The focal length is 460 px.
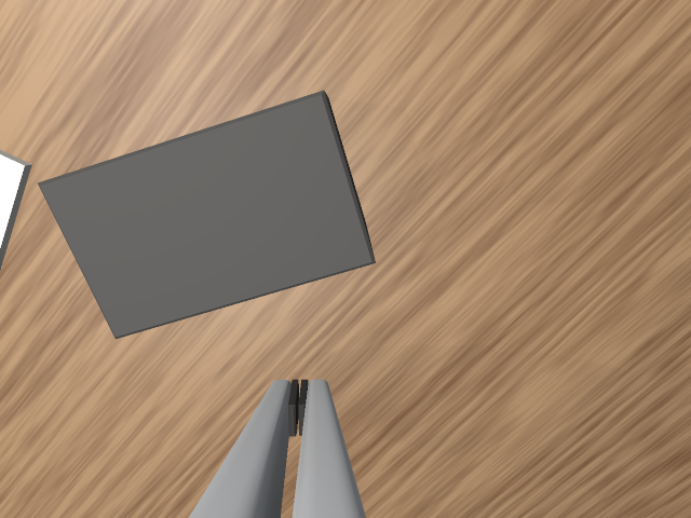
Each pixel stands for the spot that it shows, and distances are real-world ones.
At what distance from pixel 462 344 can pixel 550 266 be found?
0.133 feet

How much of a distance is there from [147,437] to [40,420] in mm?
40

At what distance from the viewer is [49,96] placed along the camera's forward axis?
141 millimetres

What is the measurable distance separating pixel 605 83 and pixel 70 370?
204 millimetres

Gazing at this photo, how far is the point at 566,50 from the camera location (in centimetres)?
13.9

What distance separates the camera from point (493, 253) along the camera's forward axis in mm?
157

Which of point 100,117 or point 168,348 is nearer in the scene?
point 100,117

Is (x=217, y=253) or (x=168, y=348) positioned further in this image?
(x=168, y=348)

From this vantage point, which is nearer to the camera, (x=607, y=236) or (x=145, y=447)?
(x=607, y=236)

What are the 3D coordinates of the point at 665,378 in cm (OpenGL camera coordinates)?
(11.9, -4.4, -17.2)

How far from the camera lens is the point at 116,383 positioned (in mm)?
170

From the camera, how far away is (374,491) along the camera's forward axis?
0.186 metres

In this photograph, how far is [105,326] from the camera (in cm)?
16.4

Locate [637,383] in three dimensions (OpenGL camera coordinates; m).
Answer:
(0.109, -0.046, -0.173)

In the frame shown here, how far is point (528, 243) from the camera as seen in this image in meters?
0.156

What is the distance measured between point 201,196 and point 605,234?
0.130 meters

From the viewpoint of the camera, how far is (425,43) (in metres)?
0.138
